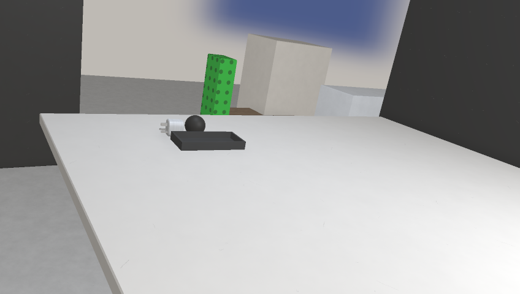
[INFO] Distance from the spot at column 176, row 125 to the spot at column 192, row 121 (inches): 2 inches
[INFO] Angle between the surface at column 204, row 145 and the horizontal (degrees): 87°
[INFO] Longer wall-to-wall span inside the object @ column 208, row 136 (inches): 7 inches
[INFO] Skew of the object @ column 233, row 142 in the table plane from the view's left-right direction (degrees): 30°
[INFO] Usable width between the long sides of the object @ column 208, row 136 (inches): 3 inches
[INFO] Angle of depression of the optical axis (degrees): 18°
